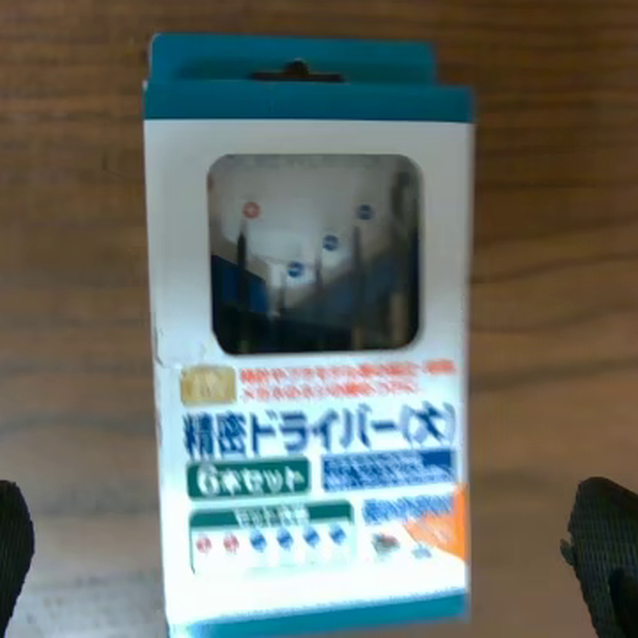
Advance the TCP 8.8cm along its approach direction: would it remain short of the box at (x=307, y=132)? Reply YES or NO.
NO
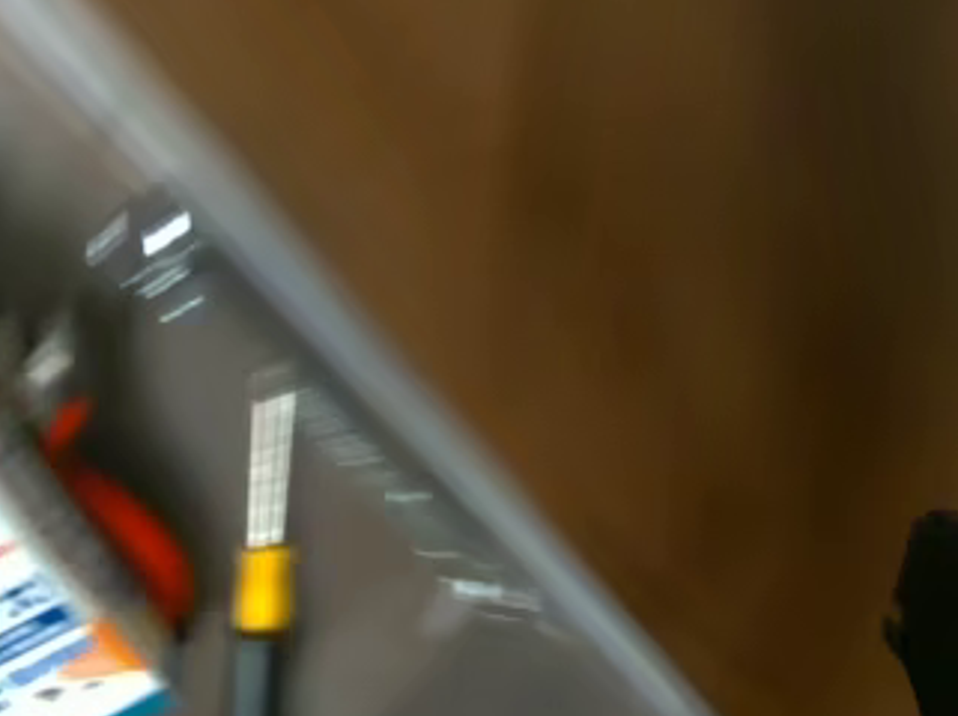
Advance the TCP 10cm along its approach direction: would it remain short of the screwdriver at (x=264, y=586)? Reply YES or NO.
YES
